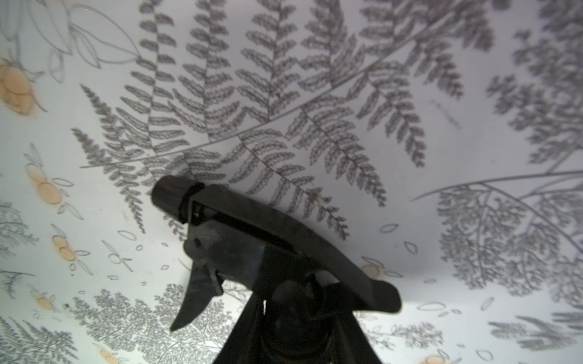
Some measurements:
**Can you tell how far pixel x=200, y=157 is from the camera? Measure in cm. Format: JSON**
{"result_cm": 8.0}

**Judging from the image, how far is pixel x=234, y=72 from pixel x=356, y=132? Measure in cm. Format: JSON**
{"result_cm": 4.5}

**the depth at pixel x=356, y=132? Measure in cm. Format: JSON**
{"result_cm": 6.8}

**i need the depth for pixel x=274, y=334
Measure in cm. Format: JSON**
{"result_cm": 7.7}

